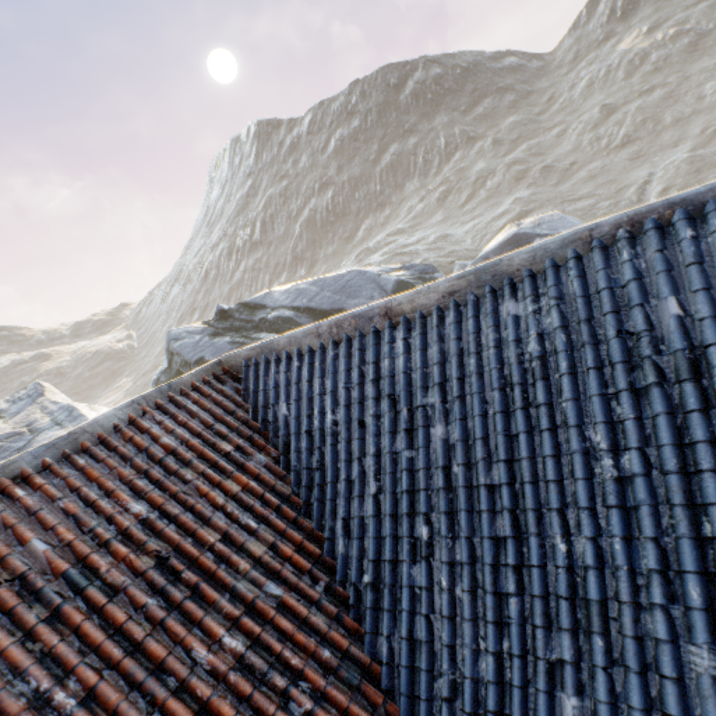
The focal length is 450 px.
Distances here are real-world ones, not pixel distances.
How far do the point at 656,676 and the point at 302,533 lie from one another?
306 centimetres

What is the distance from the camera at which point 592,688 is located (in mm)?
2710

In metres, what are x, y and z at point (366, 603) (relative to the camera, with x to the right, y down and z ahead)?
(0.07, 2.21, 3.84)

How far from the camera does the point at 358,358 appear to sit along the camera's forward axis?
4.84 m

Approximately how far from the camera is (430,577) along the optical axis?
359cm

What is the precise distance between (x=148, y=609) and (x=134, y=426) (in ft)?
6.96

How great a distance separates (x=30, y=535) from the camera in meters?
3.62

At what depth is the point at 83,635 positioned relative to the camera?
3.16 meters

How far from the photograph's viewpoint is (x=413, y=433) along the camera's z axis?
417 cm

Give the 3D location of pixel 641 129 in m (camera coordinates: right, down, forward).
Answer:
(32.05, -25.63, 52.36)

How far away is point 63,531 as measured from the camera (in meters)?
3.73

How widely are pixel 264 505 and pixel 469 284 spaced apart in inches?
120

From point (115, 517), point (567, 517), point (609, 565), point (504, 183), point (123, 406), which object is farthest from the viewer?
point (504, 183)

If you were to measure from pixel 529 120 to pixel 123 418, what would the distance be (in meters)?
84.6

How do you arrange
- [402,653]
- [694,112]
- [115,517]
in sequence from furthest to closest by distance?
1. [694,112]
2. [115,517]
3. [402,653]

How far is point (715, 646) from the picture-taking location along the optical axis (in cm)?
244

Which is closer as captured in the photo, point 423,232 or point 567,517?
point 567,517

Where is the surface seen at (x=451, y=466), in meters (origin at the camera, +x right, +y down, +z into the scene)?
(0.82, 0.96, 3.83)

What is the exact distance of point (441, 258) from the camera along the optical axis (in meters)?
42.6

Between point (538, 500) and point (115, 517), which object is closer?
point (538, 500)

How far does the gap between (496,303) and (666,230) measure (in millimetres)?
1332

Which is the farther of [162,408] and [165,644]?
[162,408]

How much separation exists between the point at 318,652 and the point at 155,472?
2371 millimetres
